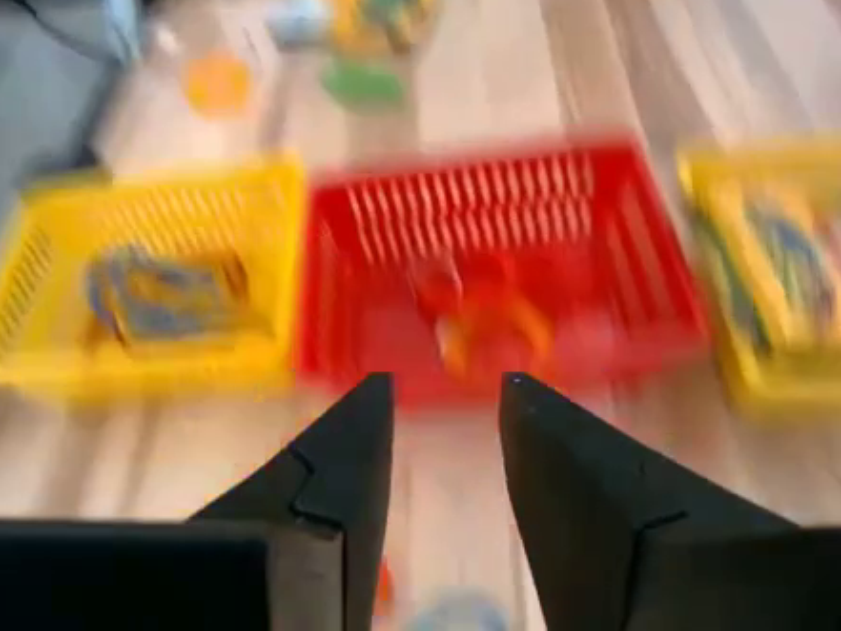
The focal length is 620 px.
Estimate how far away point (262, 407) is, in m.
0.294
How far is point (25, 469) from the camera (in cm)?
29.5
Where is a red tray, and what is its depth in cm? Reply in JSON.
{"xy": [542, 214], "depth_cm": 30.7}
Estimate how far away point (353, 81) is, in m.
0.430
